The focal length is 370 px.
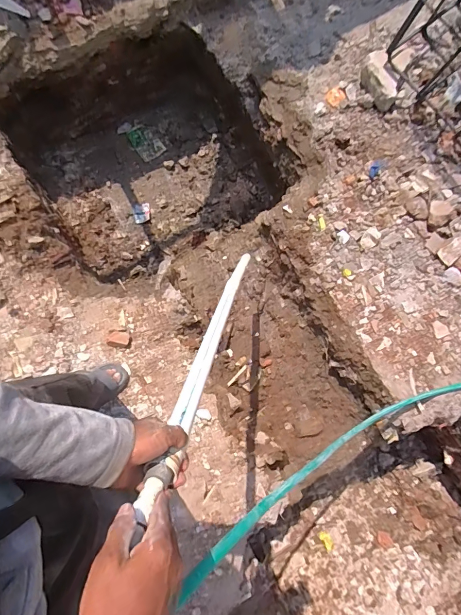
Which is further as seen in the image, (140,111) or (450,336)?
(140,111)

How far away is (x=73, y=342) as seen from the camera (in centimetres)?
118.5

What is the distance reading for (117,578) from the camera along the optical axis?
293 millimetres

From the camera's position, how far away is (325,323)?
4.372ft

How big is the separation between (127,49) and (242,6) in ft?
1.695

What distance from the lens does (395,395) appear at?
1250 millimetres

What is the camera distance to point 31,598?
33.4 cm

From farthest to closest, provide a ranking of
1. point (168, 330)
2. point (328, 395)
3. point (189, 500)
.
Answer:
point (328, 395) → point (168, 330) → point (189, 500)

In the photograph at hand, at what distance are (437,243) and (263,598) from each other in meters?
1.399

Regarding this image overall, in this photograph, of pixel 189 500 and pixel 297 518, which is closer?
pixel 189 500

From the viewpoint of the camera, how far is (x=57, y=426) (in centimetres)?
35.5

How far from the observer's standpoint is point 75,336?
1188 mm

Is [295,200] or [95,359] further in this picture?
[295,200]

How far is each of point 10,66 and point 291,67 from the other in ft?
3.410

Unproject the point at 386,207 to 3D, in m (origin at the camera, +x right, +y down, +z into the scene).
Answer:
(0.558, -0.356, 1.319)

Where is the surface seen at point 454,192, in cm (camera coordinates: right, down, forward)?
(77.6, -39.9, 128.0)

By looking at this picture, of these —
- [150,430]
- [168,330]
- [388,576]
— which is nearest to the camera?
[150,430]

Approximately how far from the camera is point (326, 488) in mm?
1756

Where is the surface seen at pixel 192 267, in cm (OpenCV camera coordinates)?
(-15.4, -16.5, 150.5)

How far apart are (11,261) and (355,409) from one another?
131.7cm

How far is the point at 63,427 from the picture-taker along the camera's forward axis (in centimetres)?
35.8

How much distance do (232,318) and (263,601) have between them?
1.022m

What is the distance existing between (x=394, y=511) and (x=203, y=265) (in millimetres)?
1438
